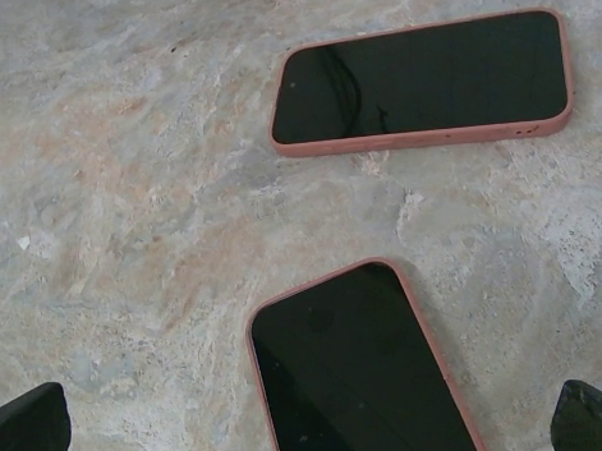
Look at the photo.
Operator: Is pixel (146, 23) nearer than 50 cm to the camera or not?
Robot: yep
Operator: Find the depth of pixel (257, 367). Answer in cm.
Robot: The depth is 21.3 cm.
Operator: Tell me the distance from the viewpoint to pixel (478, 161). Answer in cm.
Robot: About 23.4 cm.
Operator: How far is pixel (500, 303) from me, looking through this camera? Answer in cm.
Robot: Roughly 20.1 cm from the viewpoint.
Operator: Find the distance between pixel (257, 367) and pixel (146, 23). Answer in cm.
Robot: It comes to 30.1 cm.
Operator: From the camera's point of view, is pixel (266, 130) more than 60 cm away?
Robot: nope
